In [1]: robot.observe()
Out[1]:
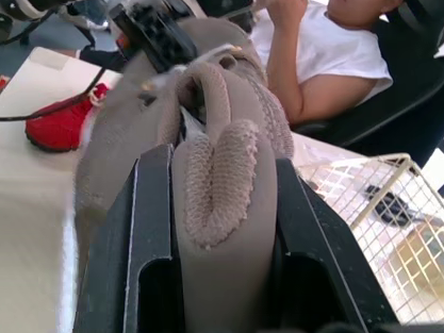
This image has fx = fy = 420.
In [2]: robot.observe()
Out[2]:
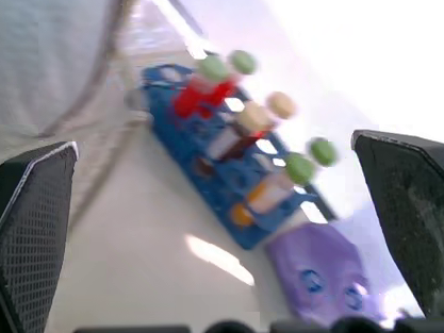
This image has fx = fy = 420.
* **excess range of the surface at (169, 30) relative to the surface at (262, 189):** 22 cm.
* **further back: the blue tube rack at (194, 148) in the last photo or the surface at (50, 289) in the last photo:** The blue tube rack at (194, 148) in the last photo.
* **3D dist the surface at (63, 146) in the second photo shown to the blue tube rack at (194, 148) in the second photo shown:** 40 cm.
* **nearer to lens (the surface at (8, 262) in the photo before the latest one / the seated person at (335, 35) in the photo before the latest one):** The surface at (8, 262) in the photo before the latest one.
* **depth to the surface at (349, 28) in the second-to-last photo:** 116 cm.
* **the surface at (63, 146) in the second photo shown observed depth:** 9 cm.
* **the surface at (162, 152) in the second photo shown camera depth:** 51 cm.
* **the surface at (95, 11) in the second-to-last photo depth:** 38 cm.
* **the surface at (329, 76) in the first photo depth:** 99 cm.
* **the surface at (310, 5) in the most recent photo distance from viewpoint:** 73 cm.
